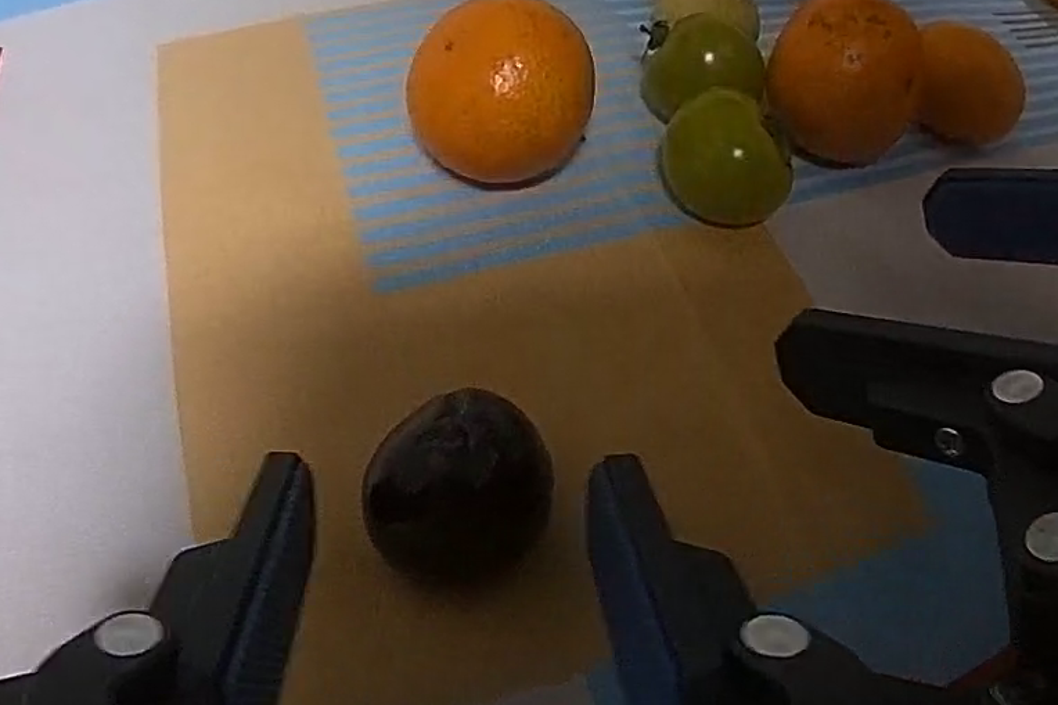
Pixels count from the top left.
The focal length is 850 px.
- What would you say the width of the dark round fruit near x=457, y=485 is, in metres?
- 0.030 metres
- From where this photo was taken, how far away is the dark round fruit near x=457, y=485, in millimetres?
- 117 millimetres
